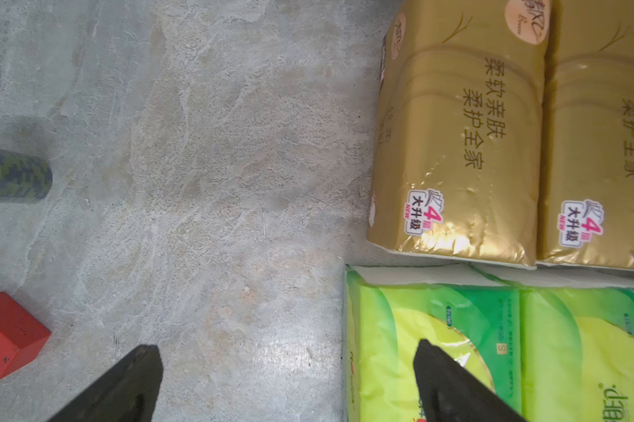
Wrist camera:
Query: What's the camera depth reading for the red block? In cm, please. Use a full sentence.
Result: Judging by eye, the red block is 21.1 cm from the camera.
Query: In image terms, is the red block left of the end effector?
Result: yep
